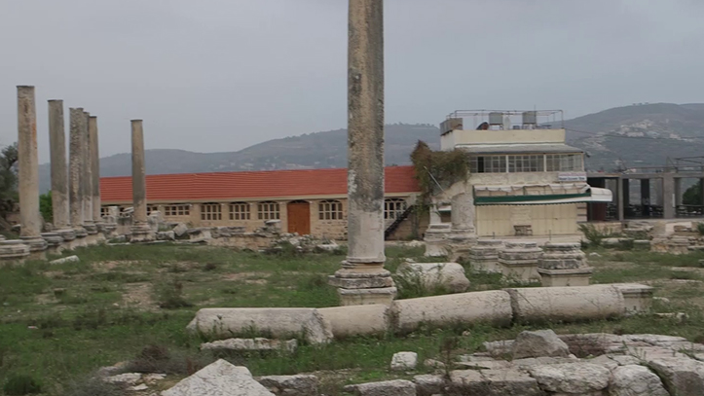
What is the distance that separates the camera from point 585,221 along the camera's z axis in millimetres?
42136

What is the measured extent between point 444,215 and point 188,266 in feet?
64.4

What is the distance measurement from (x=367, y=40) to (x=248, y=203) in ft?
93.4

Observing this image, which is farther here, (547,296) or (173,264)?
(173,264)

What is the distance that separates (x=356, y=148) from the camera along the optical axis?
38.8ft

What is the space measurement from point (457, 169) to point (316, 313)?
98.3 feet

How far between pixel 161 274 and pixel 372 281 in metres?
8.43

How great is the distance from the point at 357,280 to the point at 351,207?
106cm

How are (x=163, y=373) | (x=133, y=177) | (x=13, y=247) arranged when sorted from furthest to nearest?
1. (x=133, y=177)
2. (x=13, y=247)
3. (x=163, y=373)

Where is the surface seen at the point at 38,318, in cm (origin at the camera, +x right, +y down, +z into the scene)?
(-444, 171, 1233)

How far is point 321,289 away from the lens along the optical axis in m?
15.1

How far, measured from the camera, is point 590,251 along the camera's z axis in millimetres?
27507

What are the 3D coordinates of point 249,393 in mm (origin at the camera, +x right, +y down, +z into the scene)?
(-787, 1510, 6659)

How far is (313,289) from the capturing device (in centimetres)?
1516

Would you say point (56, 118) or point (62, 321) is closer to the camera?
point (62, 321)

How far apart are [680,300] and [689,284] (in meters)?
2.92

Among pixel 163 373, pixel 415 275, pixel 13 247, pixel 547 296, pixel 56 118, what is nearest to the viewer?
pixel 163 373

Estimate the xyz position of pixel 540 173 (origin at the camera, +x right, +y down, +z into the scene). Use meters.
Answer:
(9.11, -1.17, 41.15)

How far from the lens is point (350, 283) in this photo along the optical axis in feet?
38.2

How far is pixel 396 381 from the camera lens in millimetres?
7394

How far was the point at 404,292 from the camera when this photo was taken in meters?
13.0

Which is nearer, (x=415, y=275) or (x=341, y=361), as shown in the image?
(x=341, y=361)

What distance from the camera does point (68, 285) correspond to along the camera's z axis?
1649 centimetres
